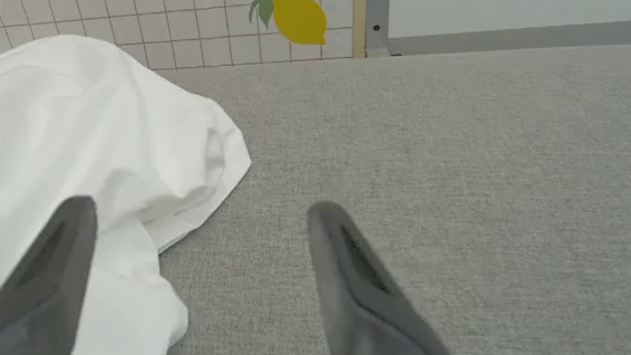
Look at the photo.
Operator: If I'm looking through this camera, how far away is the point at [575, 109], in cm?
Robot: about 33 centimeters
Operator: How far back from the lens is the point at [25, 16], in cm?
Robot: about 85 centimeters
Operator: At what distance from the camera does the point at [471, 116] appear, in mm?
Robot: about 320 millimeters
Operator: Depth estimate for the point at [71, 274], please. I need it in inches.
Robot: about 3 inches
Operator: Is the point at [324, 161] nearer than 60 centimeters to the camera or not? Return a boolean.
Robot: true
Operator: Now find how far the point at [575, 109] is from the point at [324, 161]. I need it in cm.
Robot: about 14 centimeters
